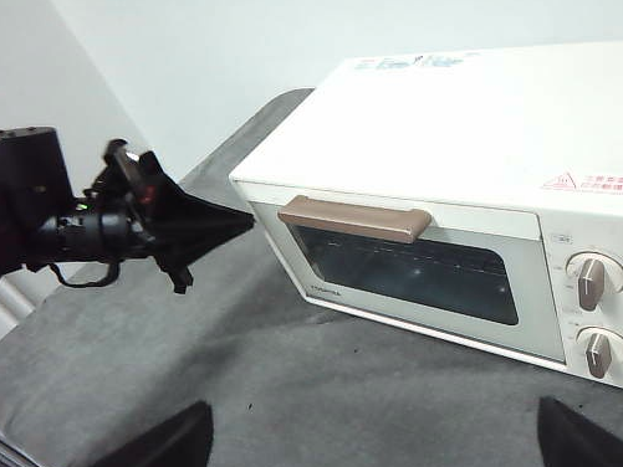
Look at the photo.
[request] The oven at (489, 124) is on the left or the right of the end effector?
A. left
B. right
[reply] B
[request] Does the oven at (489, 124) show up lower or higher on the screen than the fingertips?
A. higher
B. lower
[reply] A
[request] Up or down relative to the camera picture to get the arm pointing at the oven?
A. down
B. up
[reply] B
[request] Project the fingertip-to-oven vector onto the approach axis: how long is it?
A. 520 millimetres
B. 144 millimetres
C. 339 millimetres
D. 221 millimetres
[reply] C
